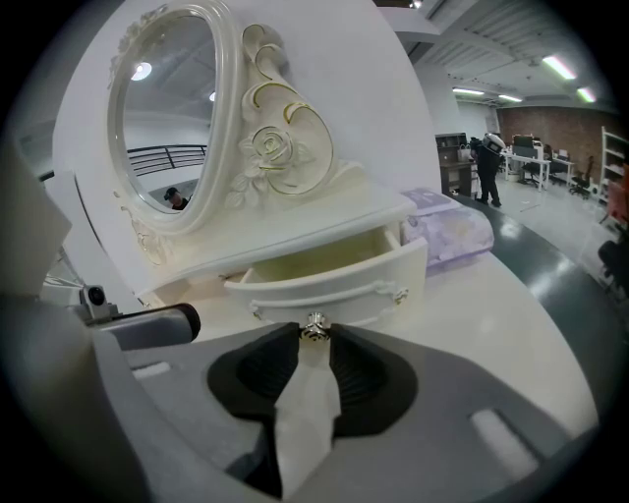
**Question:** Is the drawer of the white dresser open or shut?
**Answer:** The drawer is open.

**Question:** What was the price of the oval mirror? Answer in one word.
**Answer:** Unknown

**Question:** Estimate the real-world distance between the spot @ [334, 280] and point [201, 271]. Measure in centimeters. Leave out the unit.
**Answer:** 18.9

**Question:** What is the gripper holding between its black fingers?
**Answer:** The ornate metal knob

